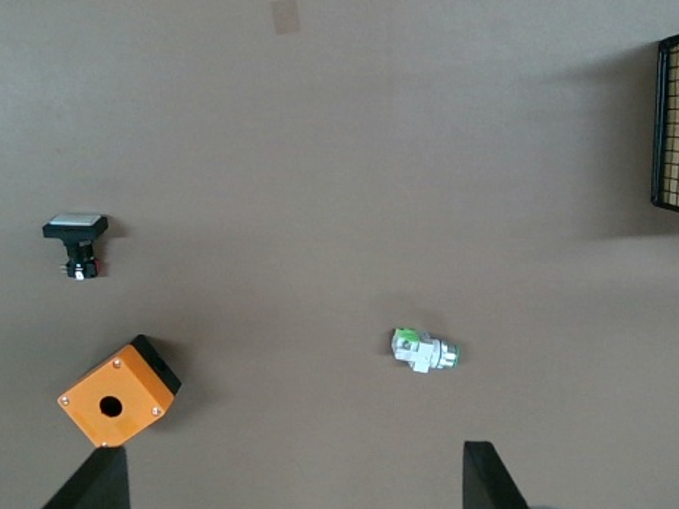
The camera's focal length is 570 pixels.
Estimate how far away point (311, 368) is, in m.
0.593
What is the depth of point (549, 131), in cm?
54.2
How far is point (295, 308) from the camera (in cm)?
57.9
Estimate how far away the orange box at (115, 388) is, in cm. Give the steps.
Physical size ≈ 7.2 cm
Edges: (99, 365), (144, 427)
Size in pixels = √((144 - 99)² + (427 - 365)²) = 77 px
Depth = focal length × physical size / size in pixels = 570 × 7.2 / 77 = 53.3 cm
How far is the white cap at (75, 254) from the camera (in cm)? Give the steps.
Physical size ≈ 6.5 cm
Edges: (75, 213), (75, 279)
Size in pixels = 279 - 213 = 66 px
Depth = focal length × physical size / size in pixels = 570 × 6.5 / 66 = 56.1 cm
